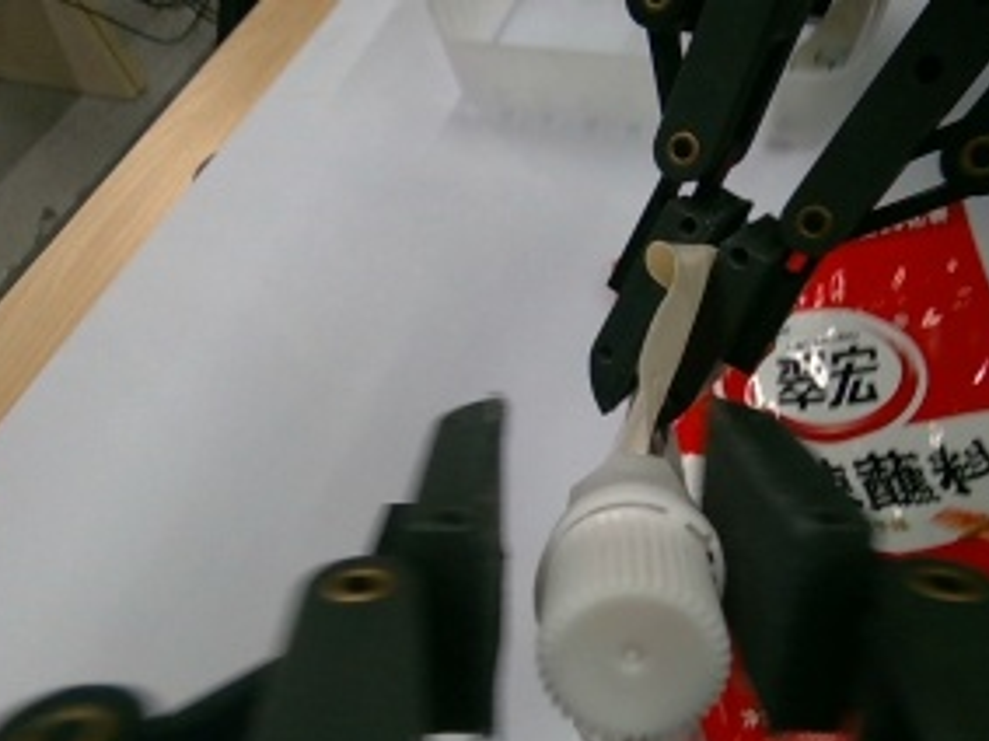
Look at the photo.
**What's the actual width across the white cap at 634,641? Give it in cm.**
Just about 2 centimeters.

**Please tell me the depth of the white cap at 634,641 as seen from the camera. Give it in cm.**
Roughly 7 centimeters.

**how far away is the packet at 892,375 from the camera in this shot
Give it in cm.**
Looks like 31 centimeters.

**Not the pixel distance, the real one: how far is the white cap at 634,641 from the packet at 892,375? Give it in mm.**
Somewhere around 282 millimeters.

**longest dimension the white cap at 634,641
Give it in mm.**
Probably 33 millimeters.

